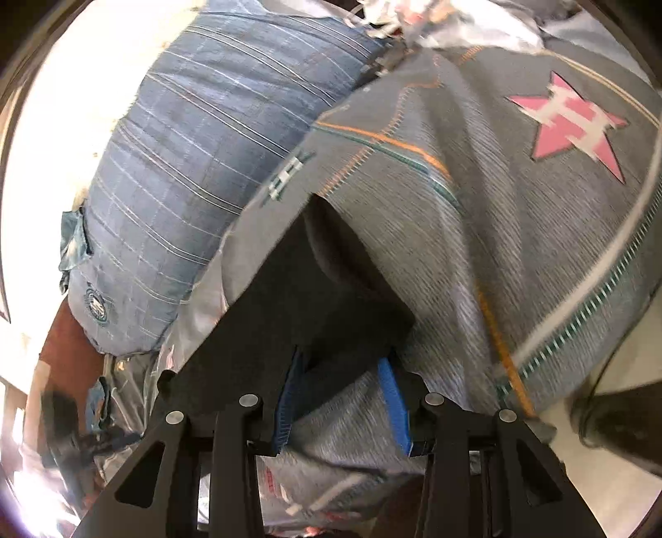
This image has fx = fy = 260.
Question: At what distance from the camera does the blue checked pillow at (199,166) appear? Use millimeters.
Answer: ~425 millimeters

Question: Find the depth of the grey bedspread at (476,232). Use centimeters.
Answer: ~10 centimeters

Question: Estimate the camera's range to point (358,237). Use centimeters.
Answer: ~16 centimeters

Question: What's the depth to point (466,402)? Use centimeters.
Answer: ~8 centimeters

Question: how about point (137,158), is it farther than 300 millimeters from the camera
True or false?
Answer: True

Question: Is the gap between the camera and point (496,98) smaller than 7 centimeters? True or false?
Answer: False

